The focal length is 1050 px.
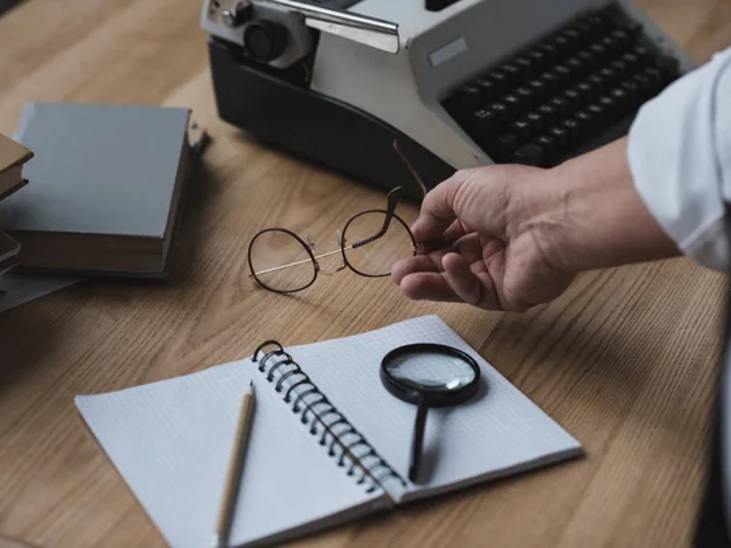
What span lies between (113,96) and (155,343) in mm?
519

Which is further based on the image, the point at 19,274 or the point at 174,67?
the point at 174,67

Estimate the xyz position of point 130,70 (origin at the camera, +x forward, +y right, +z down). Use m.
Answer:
(1.48, -0.33, -0.29)

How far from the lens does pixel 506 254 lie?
3.43ft

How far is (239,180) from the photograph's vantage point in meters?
1.28

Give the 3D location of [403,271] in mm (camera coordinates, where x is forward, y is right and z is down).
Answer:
(1082, 39, -2)

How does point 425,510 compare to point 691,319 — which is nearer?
point 425,510

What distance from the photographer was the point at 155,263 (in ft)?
3.56

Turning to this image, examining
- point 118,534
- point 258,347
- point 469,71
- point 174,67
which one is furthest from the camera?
point 174,67

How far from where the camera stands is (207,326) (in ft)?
3.44

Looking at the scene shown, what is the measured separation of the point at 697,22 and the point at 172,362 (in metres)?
1.08

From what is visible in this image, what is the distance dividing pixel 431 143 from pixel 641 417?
40 centimetres

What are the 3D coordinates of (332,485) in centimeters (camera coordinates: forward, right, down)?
(85, -3, 17)

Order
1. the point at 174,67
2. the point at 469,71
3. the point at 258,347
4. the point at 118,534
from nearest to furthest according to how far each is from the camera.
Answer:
the point at 118,534, the point at 258,347, the point at 469,71, the point at 174,67

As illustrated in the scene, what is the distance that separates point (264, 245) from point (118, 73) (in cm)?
45

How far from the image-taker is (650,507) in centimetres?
86

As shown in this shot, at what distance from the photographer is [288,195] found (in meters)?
1.26

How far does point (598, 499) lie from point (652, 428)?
0.35ft

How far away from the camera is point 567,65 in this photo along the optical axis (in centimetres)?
131

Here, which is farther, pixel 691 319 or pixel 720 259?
pixel 691 319

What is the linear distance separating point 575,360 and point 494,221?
16cm

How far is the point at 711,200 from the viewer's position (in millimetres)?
802

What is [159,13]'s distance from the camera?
1.62m
